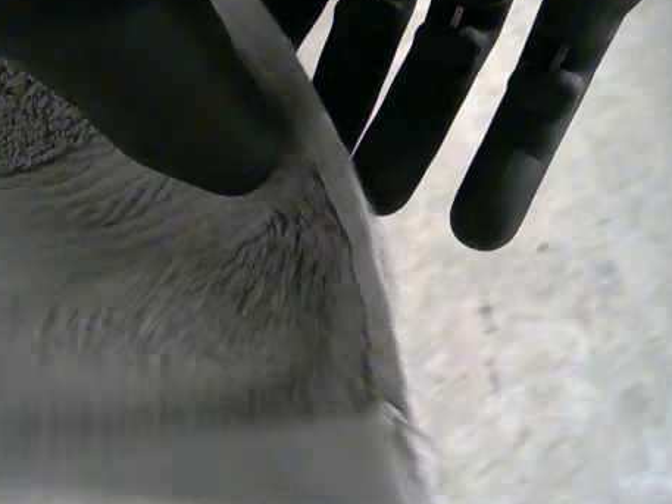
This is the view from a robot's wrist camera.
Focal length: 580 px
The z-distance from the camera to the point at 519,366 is 0.700 metres.
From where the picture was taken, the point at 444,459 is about 0.630 metres away.
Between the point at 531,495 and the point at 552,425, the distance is 0.086 metres.
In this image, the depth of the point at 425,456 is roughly 0.621 metres.
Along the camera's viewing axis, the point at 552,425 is 0.709 metres out.
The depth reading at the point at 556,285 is 0.753 metres.
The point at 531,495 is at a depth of 0.676 metres.
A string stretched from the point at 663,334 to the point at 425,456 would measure 0.434 metres.
